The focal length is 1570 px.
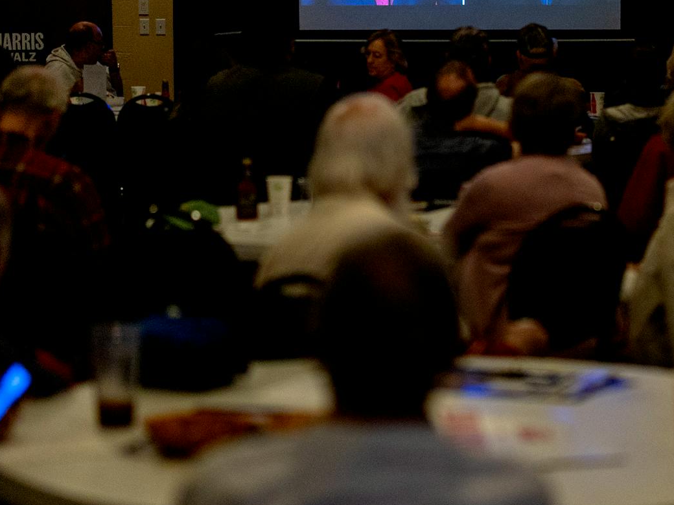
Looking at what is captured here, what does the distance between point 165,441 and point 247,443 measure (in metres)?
0.68

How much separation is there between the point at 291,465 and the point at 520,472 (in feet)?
0.79

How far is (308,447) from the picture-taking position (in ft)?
5.48

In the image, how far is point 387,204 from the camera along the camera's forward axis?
11.2 ft

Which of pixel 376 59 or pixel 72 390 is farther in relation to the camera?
pixel 376 59

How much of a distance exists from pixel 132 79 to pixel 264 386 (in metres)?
8.50

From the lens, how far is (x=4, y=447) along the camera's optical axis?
2588mm

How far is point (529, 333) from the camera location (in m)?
3.72

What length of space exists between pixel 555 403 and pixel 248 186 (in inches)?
96.2

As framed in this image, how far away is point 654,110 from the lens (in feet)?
21.4

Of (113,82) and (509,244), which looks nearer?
(509,244)

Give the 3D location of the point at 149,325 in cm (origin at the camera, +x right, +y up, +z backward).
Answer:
(-34, -13, -287)

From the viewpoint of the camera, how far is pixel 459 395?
9.14ft

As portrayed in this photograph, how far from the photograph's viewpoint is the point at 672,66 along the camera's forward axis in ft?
20.3

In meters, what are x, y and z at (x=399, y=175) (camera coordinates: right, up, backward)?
(0.14, 0.17, -3.39)

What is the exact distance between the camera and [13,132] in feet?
14.5

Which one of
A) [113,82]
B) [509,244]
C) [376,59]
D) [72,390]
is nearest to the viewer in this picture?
[72,390]

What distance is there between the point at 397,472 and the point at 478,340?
8.50 feet

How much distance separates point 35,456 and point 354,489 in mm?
1042

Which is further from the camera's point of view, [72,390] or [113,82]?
[113,82]

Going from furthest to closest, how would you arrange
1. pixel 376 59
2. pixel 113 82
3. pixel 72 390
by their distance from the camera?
pixel 113 82, pixel 376 59, pixel 72 390

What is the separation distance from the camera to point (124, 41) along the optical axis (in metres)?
11.2

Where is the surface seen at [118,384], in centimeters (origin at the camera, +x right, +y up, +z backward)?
(-36, -22, -262)
